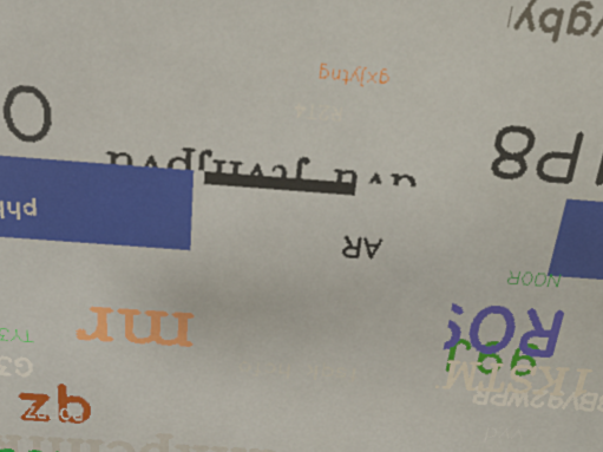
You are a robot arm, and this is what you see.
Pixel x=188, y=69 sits 2 in from the gripper's fingertips.
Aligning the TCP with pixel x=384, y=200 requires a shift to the right.
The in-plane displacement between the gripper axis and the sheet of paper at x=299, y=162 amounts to 0 in left and 1 in up.
